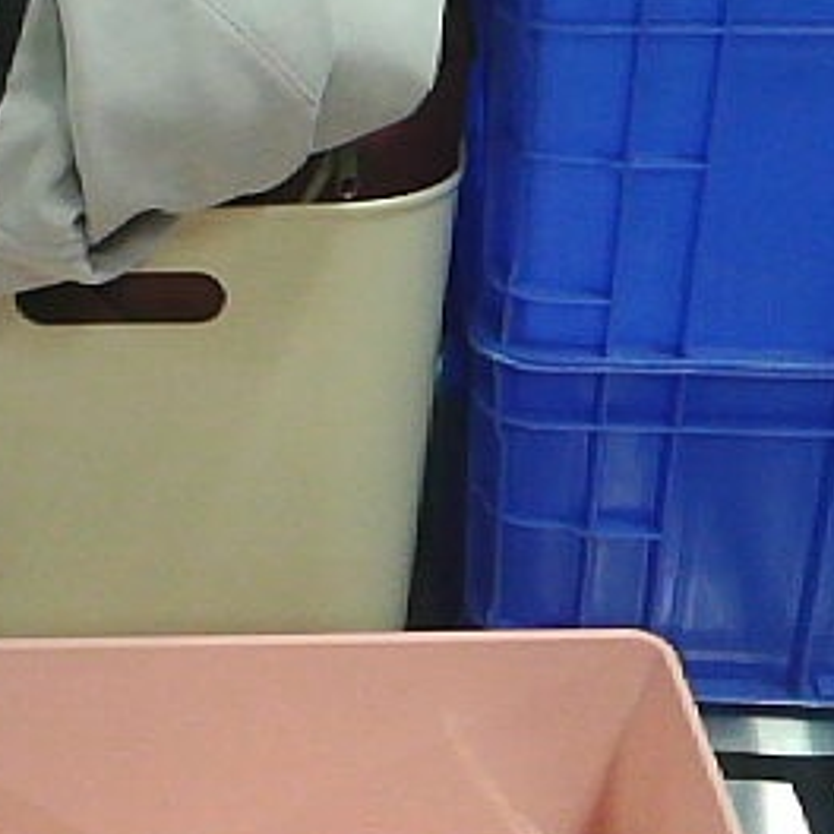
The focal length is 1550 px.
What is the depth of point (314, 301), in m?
0.575
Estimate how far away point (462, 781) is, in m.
0.568
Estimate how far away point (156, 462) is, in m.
0.608
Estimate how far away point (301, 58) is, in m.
0.471
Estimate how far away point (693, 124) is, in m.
0.556
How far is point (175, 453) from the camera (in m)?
0.606
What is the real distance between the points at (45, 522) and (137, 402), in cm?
6.6
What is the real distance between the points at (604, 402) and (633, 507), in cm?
5.1
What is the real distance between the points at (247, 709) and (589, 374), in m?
0.183
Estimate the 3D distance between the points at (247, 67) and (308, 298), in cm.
13.0
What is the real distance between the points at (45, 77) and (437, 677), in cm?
24.9
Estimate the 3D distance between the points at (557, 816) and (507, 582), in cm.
11.1
